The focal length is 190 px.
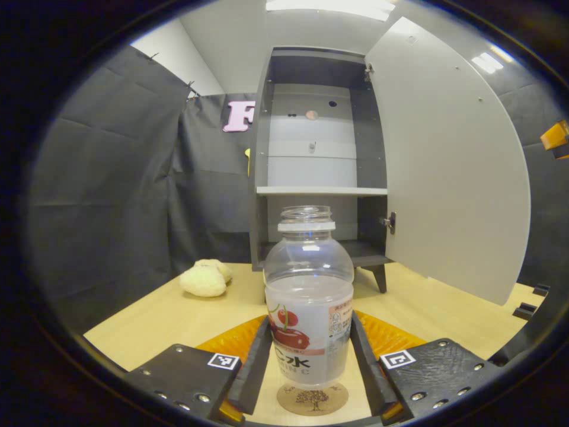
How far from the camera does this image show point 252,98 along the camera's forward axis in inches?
47.40

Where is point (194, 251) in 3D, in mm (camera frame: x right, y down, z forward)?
(-533, 248, 1002)

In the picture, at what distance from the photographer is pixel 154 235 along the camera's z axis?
0.909 metres

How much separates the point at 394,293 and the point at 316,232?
0.440 metres

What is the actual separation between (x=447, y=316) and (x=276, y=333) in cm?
38.8

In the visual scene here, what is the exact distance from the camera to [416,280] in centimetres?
42.8

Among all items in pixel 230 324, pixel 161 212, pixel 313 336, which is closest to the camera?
pixel 313 336

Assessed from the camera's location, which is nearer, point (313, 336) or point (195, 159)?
point (313, 336)

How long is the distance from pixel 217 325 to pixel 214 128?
1274mm

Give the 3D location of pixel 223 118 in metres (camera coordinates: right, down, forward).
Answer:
(-0.451, -0.762, 1.156)

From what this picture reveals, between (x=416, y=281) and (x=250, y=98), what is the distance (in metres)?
1.609

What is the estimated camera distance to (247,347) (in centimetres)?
8.5

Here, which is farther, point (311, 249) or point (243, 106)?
point (243, 106)

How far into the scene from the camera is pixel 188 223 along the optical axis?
103.2 centimetres

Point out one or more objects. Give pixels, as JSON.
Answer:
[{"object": "coaster", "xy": [312, 400]}]

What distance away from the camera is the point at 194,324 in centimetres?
29.0

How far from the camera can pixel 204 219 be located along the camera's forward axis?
1.066 metres

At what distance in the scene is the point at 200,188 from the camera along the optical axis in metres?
1.064
